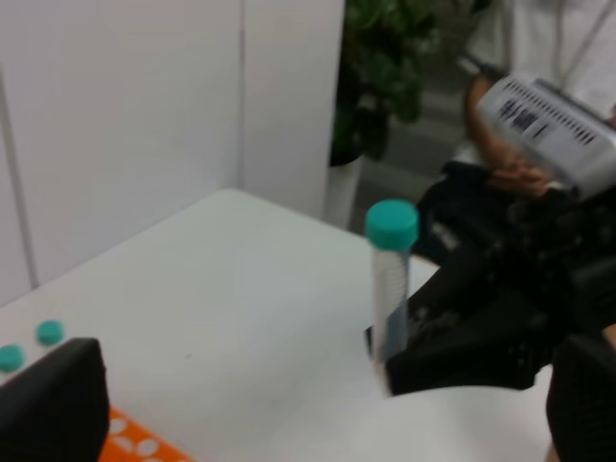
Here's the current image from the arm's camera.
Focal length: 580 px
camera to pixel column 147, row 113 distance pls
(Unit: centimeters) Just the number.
75.3
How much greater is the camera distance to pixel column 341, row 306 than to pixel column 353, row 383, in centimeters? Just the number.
11.0
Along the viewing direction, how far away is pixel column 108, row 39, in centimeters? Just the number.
66.0
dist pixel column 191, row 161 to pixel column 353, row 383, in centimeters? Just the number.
42.8
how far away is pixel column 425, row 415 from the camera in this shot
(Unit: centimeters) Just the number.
58.9
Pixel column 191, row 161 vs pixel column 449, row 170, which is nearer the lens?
pixel column 191, row 161
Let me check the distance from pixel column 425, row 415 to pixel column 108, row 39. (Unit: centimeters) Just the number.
53.1
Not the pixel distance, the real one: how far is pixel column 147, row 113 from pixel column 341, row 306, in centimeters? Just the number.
35.0
